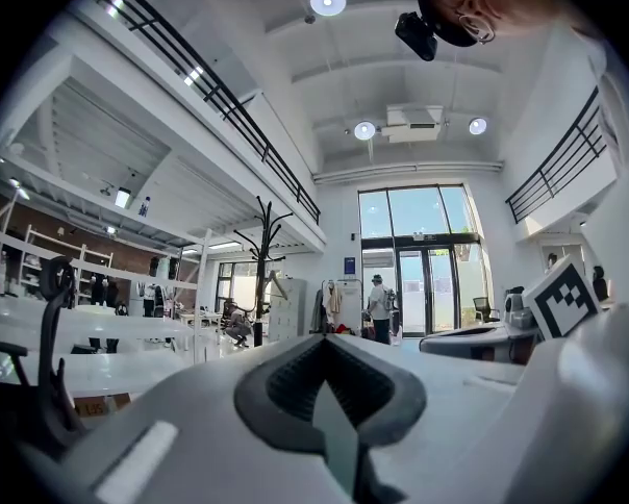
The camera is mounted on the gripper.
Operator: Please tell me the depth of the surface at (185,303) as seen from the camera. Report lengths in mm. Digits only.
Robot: 4085
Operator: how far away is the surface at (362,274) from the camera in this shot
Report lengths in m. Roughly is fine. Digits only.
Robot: 3.81
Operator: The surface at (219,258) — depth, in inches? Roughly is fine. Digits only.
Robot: 197
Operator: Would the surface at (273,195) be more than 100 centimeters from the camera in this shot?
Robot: yes
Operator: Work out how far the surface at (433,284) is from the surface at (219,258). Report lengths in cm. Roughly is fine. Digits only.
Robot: 649
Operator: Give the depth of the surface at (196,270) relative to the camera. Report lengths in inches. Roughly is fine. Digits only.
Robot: 52
